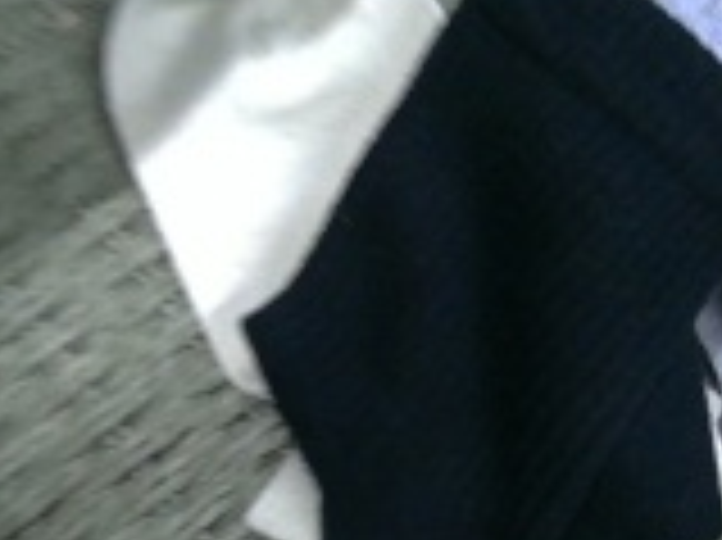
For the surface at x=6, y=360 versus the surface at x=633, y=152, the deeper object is the surface at x=6, y=360.
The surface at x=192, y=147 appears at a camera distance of 21.4 centimetres.
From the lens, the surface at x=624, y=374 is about 17.0 centimetres away.
